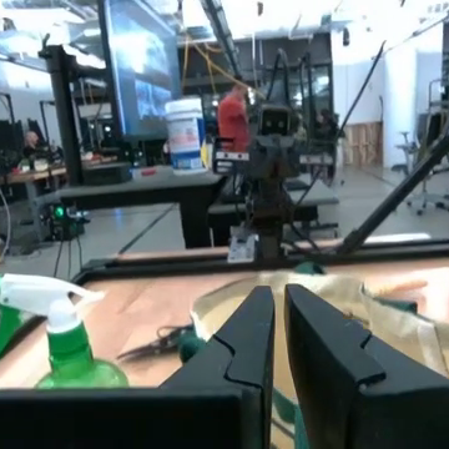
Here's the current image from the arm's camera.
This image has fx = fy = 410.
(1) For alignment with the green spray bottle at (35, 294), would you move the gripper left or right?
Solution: left
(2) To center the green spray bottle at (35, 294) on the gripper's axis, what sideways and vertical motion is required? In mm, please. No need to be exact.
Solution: 161 millimeters to the left and 94 millimeters down
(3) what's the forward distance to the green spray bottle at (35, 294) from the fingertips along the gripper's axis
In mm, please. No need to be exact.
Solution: 168 millimeters
